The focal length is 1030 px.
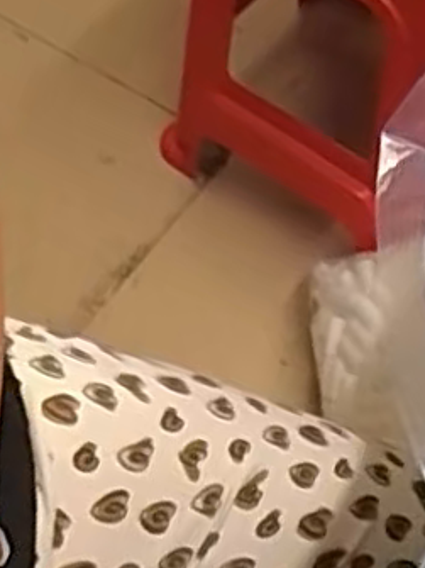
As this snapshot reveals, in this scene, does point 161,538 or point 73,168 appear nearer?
point 161,538

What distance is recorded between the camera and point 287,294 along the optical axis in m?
1.249

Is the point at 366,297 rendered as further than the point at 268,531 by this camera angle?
Yes

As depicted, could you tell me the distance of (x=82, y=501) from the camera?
515 mm

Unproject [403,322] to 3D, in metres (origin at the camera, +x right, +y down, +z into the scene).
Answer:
(0.184, 0.037, 0.985)

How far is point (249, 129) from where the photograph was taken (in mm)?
1176

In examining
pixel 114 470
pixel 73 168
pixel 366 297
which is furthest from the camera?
pixel 73 168

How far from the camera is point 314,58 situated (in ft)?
4.921

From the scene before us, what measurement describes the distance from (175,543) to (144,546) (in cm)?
1.6

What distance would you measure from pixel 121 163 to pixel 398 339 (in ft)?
1.777

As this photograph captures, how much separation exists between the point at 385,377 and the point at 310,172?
0.274m

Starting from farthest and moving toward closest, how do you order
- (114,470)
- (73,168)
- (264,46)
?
(264,46)
(73,168)
(114,470)

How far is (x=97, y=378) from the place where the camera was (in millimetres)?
557

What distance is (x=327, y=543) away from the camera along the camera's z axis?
56.4cm

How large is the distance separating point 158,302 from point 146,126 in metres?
0.259

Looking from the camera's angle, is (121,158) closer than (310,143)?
No

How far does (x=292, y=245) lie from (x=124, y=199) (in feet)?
0.775

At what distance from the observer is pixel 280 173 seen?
118.3 cm

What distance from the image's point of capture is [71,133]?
1.398 meters

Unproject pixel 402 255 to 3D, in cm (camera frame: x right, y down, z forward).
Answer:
(19.2, -3.0, 103.5)

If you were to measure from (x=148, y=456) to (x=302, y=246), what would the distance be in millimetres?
767

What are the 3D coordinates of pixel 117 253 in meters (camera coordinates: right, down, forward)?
(-0.121, -0.040, 1.322)

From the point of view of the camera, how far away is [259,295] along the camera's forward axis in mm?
1261
